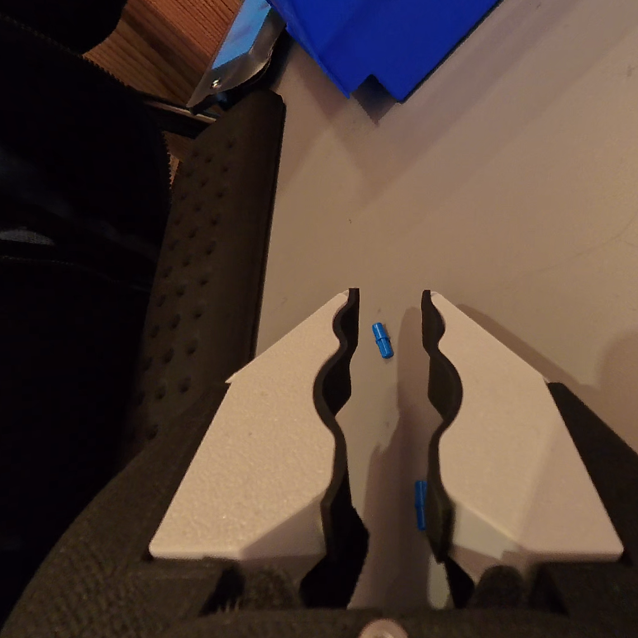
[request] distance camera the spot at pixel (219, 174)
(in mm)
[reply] Approximately 318 mm.
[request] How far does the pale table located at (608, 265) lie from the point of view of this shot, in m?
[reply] About 0.135 m.
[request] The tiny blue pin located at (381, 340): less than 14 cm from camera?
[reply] no
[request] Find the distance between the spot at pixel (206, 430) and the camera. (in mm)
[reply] It's 86 mm away.
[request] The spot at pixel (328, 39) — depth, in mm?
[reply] About 206 mm from the camera.
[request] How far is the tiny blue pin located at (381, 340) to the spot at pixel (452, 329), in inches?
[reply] It comes to 3.1 in.
